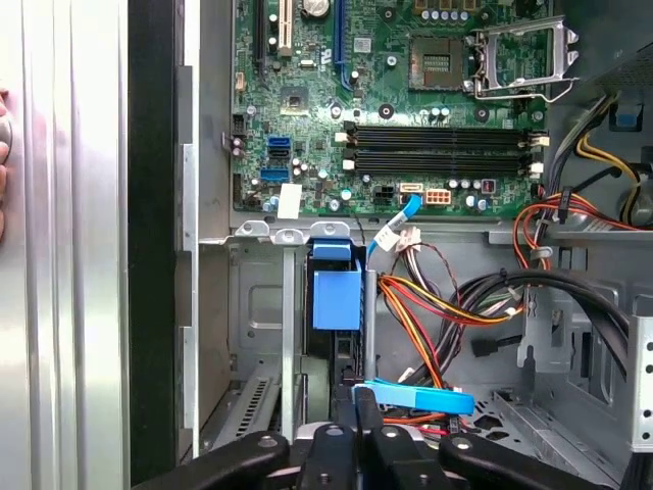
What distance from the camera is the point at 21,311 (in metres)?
0.340

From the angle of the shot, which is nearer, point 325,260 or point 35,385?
point 325,260

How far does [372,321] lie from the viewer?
7.48 inches

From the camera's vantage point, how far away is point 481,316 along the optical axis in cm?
26.0

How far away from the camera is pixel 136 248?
16.2cm

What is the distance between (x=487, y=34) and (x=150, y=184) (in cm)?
27.9

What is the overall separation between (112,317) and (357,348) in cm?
24.9

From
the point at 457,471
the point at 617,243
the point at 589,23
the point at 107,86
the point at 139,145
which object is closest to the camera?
the point at 457,471

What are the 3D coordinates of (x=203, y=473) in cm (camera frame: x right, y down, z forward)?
(-2.7, 5.0, 8.9)

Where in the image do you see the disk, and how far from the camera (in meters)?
(338,297), 0.178 meters

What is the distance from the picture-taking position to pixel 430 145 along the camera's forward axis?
1.010ft

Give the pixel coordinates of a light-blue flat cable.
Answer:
(413,396)

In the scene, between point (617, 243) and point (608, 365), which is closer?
point (617, 243)

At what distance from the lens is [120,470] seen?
0.346 meters

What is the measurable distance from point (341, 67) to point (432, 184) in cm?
11.4

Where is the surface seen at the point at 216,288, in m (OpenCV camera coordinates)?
(-0.080, 0.028, 0.296)

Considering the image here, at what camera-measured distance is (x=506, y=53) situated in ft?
1.015

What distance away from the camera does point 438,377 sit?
26.0 cm

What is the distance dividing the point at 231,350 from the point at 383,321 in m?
0.128
